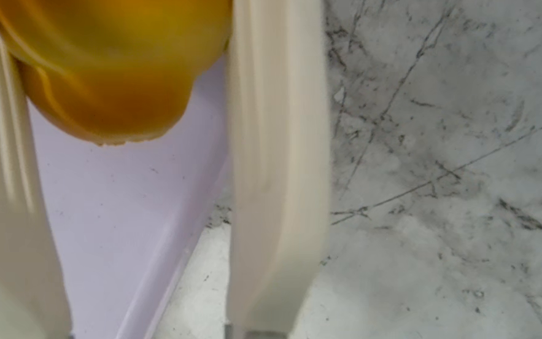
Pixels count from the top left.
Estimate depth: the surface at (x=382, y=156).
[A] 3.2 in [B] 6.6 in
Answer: B
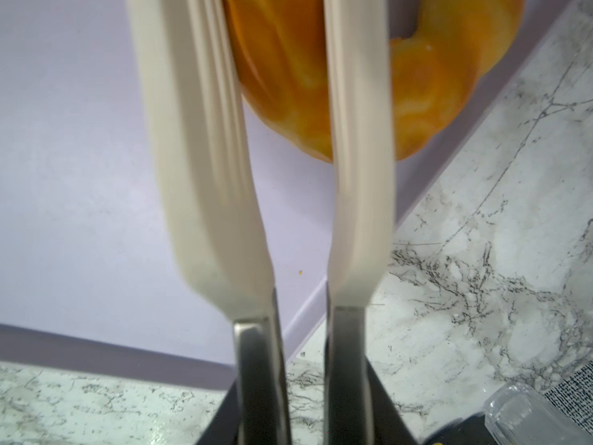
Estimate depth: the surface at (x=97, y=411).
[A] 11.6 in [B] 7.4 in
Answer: B
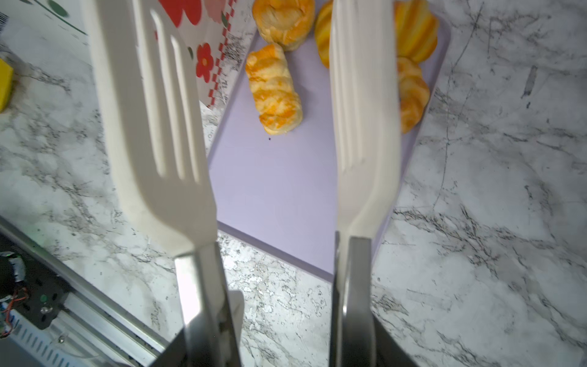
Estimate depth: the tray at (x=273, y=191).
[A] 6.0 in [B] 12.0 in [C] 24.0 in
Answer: B
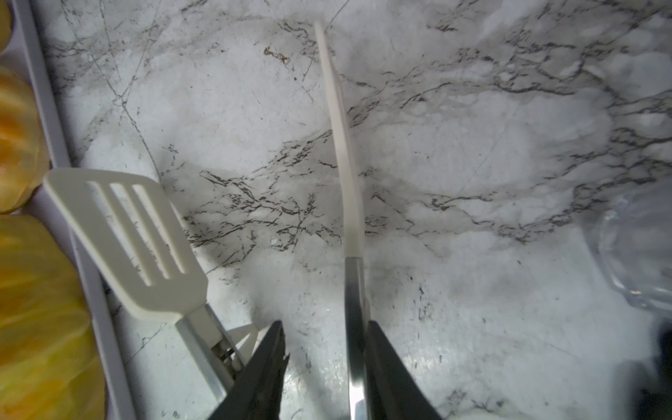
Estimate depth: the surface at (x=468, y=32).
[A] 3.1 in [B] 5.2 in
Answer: B
